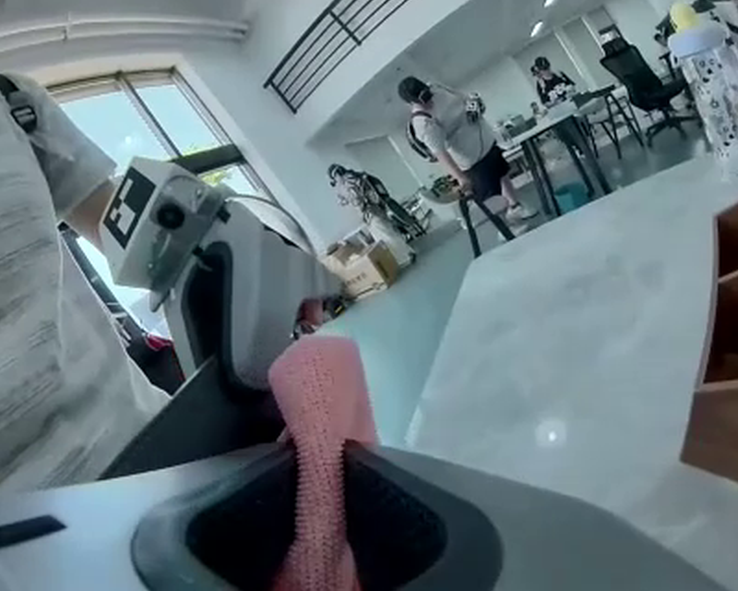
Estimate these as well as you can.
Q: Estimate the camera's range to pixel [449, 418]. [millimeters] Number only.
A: 278
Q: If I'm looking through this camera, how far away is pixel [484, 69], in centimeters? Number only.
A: 409.1
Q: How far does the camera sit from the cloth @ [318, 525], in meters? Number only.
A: 0.085
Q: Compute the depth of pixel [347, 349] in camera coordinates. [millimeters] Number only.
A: 113
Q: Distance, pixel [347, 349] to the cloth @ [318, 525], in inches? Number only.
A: 2.8
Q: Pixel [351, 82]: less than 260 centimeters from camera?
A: nope
